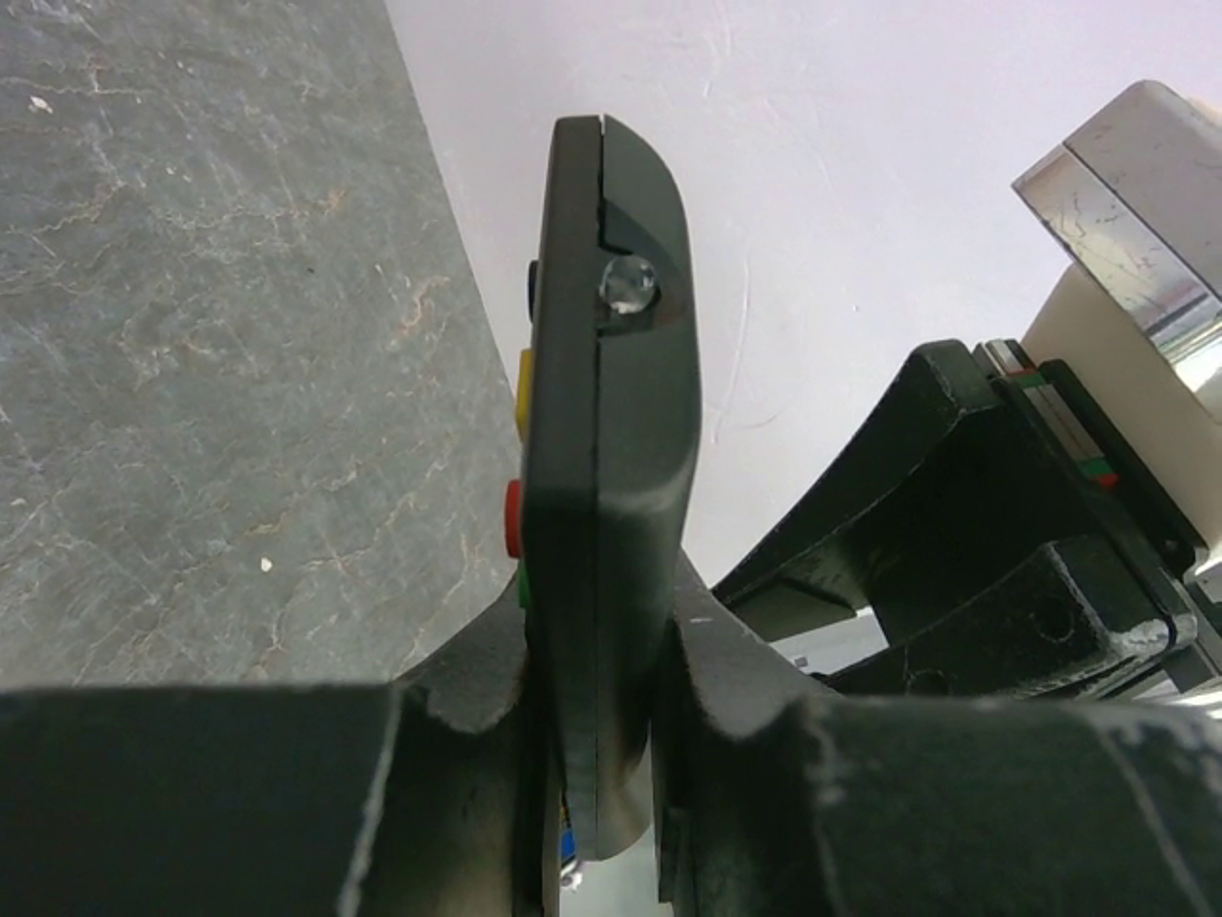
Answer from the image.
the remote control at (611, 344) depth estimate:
6 centimetres.
